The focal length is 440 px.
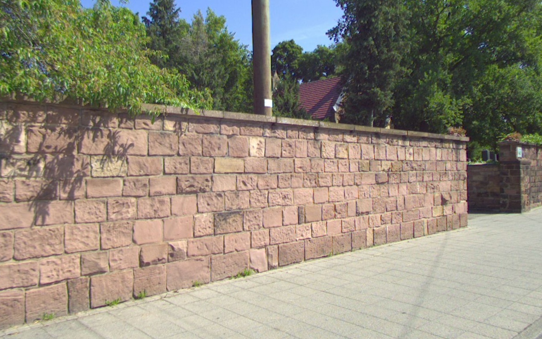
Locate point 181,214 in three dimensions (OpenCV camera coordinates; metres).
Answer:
(-0.99, 0.47, 4.80)

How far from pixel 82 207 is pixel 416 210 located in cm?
642

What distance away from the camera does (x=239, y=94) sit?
42754 mm

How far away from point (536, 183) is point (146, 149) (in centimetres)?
1435

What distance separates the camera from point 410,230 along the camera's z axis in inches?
333

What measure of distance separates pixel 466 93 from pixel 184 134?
2913cm

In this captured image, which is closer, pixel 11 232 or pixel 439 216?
pixel 11 232

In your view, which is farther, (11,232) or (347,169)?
(347,169)

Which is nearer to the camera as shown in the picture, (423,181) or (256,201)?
(256,201)

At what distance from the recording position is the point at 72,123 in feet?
13.0

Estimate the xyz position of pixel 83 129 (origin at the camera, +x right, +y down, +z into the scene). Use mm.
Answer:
(-1775, -361, 4031)

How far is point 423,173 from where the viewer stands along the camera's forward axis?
8891 mm

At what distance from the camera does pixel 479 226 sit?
34.0 feet

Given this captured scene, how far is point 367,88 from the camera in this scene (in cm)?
1871

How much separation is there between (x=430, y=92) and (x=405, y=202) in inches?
818

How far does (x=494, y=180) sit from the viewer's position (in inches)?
579

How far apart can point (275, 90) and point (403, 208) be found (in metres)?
23.6

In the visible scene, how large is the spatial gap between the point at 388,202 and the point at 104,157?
5220 millimetres

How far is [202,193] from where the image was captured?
16.4 ft

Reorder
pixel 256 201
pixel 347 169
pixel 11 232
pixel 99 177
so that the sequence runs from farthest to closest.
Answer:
pixel 347 169
pixel 256 201
pixel 99 177
pixel 11 232

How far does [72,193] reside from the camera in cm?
393

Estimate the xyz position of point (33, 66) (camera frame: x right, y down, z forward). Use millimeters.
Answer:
(-1976, -825, 3503)

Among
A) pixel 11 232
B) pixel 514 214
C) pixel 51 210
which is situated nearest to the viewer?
pixel 11 232
